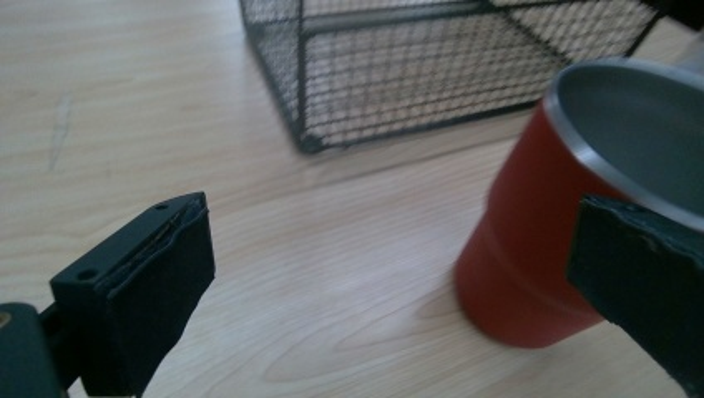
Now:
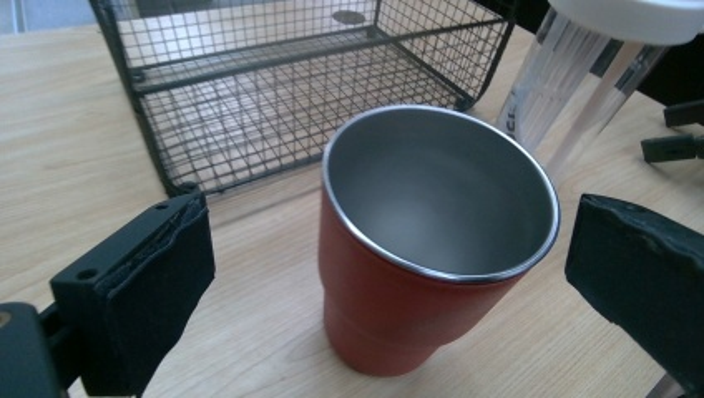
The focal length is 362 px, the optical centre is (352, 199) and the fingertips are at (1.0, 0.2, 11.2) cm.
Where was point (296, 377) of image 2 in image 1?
[425, 334]
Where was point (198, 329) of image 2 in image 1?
[329, 273]
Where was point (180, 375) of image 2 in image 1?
[315, 314]
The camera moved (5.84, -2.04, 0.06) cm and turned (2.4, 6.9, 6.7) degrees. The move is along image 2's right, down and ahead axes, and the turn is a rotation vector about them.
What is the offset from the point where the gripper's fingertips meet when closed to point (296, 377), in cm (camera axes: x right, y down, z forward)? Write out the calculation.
In image 1: (425, 334)
Lens distortion: small
Without the rotation = (425, 334) rotated by (-2.4, -6.9, -6.7) degrees = (397, 342)
Shift in x = 397 − 296 = 101 px
Pixels from centre = 397 − 352 = 45 px
Depth = (focal length × move right − pixels from centre × move ahead) / shift = (362 × 5.84 − 45 × 0.06) / 101 = (2114.08 − 2.7) / 101 = 2111.38 / 101 = 20.9 cm
Right of the camera = (x − centre x) × depth / focal length = (296 − 352) × 20.9 / 362 = -3.2 cm
Down from the camera = (y − centre y) × depth / focal length = (377 − 199) × 20.9 / 362 = 10.3 cm
From the fingertips = (right, down, depth) − fingertips = (-3.2, 10.3, 20.9) − (1.0, 0.2, 11.2) = (-4.2, 10.1, 9.7) cm
Between the fingers? no
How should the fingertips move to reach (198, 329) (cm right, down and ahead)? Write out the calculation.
In image 1: (329, 273)
Lens distortion: small
Without the rotation = (329, 273) rotated by (-2.4, -6.9, -6.7) degrees = (294, 295)
Shift in x = 294 − 198 = 96 px
Pixels from centre = 294 − 352 = -58 px
Depth = (focal length × move right − pixels from centre × move ahead) / shift = (362 × 5.84 − (-58) × 0.06) / 96 = (2114.08 − (-3.48)) / 96 = 2117.56 / 96 = 22.1 cm
Right of the camera = (x − centre x) × depth / focal length = (198 − 352) × 22.1 / 362 = -9.4 cm
Down from the camera = (y − centre y) × depth / focal length = (329 − 199) × 22.1 / 362 = 7.9 cm
From the fingertips = (right, down, depth) − fingertips = (-9.4, 7.9, 22.1) − (1.0, 0.2, 11.2) = (-10.4, 7.7, 10.9) cm
Between the fingers? no
